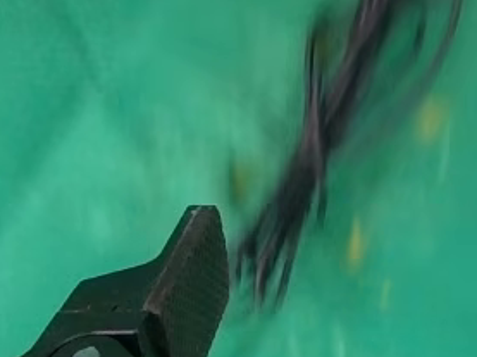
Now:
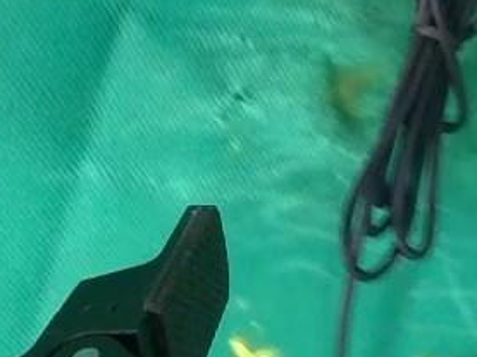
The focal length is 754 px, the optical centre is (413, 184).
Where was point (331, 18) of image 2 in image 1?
[239, 121]
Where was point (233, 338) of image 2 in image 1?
out of view
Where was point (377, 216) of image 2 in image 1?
[243, 274]
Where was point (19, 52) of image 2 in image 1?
[6, 96]
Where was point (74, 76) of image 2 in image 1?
[41, 122]
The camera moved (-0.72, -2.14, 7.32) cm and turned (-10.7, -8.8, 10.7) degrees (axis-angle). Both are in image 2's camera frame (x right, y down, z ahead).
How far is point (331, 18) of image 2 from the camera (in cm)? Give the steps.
In image 1: (239, 121)
Lens distortion: small
Corrected for the turn = (239, 121) rotated by (10.7, 8.8, -10.7) degrees = (332, 3)
Disparity in y = 3 - 18 = -15 px
Pixels from centre = 3 - 184 = -181 px
Depth = (focal length × move down - pixels from centre × move ahead) / disparity = (754 × (-2.14) - (-181) × 7.32) / (-15) = (-1613.56 - (-1324.92)) / (-15) = -288.64 / (-15) = 19.2 cm
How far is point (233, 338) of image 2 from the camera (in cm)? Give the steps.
In image 1: out of view, so can't triangulate
Depth by eye ≈ 21.8 cm
